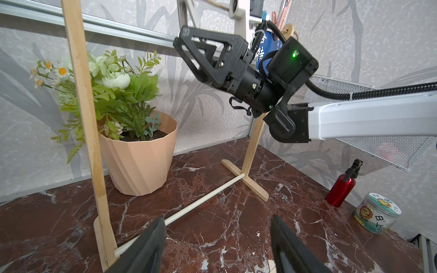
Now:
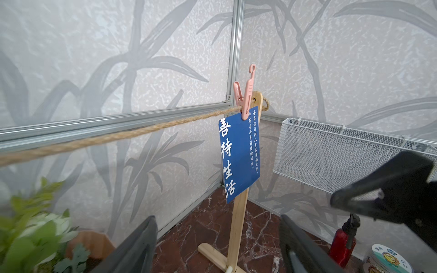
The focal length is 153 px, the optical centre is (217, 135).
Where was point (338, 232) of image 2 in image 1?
[340, 176]
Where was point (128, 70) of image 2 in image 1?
[198, 9]
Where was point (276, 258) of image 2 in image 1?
[280, 184]
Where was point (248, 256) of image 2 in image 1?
[258, 176]
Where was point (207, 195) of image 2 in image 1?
[234, 139]
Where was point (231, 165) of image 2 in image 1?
hidden
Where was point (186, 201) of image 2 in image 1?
[216, 136]
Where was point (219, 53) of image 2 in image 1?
[268, 10]
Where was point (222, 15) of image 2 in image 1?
out of view
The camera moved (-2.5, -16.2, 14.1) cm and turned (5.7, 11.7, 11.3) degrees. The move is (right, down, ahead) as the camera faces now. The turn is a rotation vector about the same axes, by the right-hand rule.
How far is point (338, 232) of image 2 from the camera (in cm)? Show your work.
In image 1: (340, 176)
Lens distortion: small, but non-square pixels can throw off triangulation
Depth by eye ≈ 46.1 cm
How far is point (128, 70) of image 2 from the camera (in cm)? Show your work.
In image 1: (198, 9)
Lens distortion: small, but non-square pixels can throw off triangulation
Depth by eye ≈ 36.0 cm
